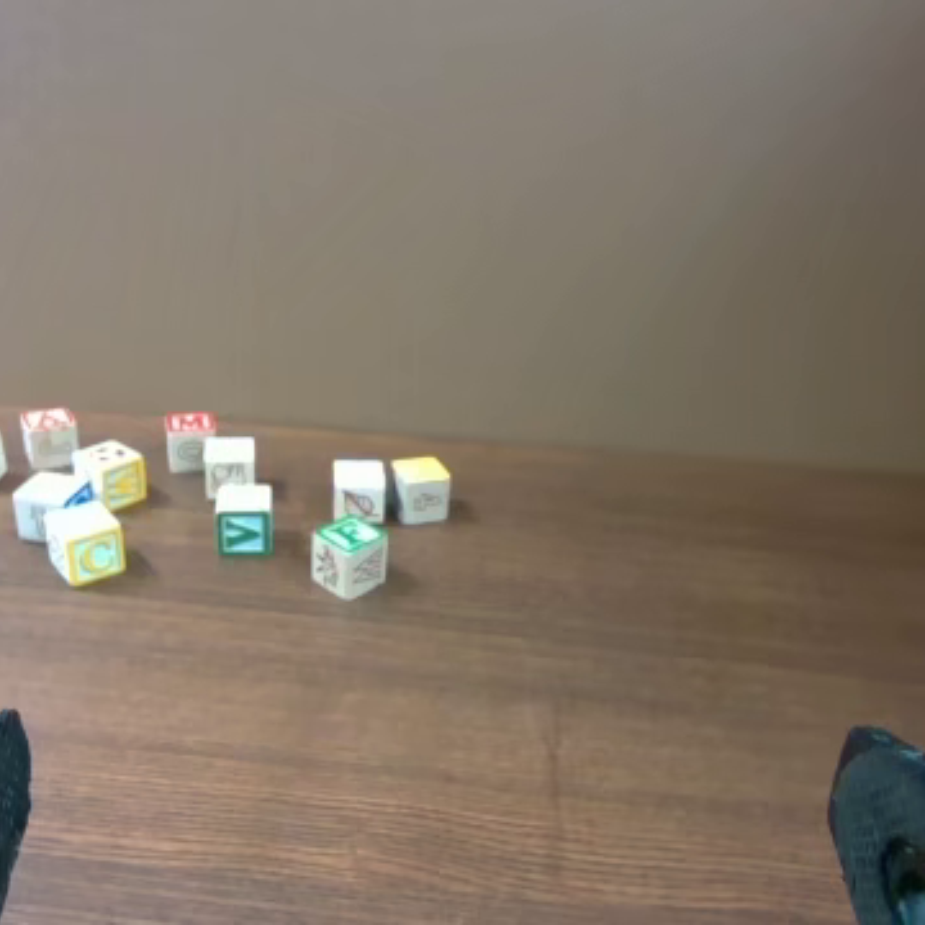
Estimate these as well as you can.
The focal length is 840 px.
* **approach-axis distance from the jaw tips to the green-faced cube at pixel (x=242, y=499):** 0.346m.
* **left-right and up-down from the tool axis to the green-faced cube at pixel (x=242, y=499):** Left 0.108m and down 0.144m.
